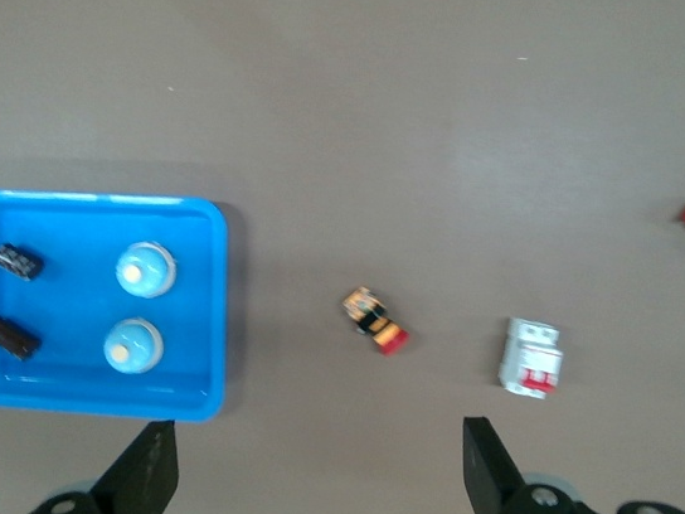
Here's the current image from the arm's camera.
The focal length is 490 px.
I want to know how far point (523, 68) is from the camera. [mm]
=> I'd say 529mm.
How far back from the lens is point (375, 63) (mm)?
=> Looks like 546mm.
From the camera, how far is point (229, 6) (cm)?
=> The camera is 55.7cm from point (229, 6).
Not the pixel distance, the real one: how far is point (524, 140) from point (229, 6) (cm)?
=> 36.9cm
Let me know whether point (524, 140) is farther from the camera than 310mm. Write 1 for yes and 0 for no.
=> 1
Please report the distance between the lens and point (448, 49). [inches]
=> Roughly 21.1in.
